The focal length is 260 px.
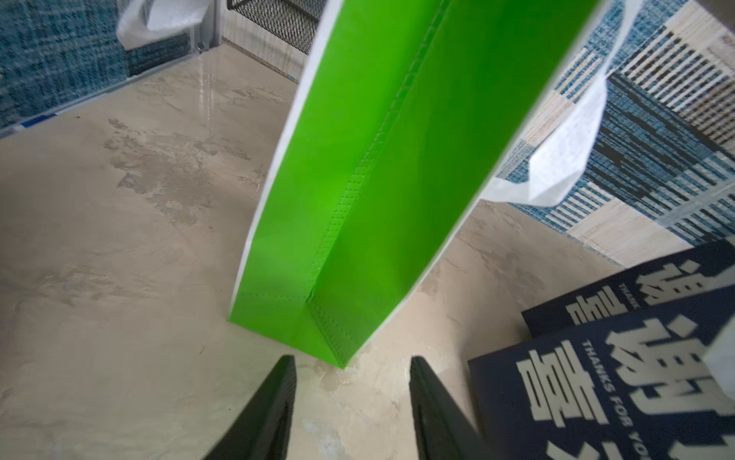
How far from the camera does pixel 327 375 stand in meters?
0.207

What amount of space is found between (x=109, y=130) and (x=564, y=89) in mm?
639

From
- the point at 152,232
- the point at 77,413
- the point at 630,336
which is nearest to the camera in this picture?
the point at 77,413

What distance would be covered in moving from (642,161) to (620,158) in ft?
0.120

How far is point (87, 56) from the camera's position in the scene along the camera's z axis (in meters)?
0.304

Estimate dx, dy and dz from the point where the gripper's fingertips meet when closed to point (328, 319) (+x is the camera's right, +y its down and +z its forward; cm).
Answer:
(-2.1, 1.9, 10.3)

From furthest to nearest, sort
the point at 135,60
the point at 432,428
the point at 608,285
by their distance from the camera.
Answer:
the point at 135,60 → the point at 608,285 → the point at 432,428

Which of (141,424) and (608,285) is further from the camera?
(608,285)

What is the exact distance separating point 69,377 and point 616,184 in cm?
79.3

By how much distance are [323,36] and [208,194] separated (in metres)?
0.237

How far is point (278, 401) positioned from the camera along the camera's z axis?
2.94 inches

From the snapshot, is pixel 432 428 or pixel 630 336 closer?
pixel 432 428

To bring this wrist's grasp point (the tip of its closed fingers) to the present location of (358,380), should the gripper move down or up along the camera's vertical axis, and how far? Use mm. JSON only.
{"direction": "down", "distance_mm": 72}

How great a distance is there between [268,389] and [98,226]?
0.225 metres

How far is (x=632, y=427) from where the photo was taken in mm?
149

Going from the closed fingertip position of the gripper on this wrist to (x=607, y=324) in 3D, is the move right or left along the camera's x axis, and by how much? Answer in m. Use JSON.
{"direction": "right", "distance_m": 0.176}

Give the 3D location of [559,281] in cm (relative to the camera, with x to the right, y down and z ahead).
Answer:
(35.8, 9.4, 44.8)

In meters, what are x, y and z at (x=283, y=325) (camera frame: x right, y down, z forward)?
(-0.058, 0.076, 0.206)

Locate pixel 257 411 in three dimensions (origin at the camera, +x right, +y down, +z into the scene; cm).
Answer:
(-2.6, 4.7, 6.9)

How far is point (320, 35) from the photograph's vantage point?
73 millimetres

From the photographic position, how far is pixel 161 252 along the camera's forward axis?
0.697 feet

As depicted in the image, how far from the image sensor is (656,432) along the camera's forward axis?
0.141m

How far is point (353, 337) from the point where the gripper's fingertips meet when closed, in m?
0.086

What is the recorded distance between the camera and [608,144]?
471mm

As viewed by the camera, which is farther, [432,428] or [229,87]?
[229,87]

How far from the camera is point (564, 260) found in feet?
1.647

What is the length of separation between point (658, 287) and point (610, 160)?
1.133ft
